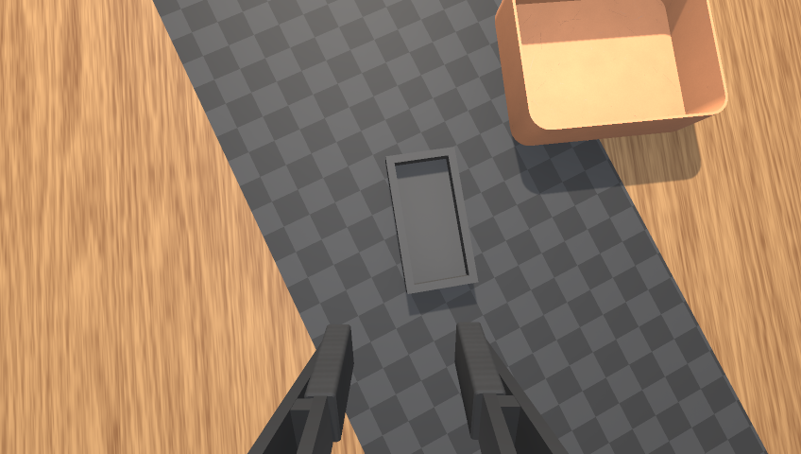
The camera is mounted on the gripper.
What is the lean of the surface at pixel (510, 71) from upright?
0°
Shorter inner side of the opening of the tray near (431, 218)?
37mm
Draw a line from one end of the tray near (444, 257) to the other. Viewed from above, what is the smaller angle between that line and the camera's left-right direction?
81°
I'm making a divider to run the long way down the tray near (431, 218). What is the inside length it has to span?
83mm
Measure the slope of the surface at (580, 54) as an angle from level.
0°
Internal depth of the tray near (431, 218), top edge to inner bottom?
8mm
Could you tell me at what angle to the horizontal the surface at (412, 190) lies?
0°
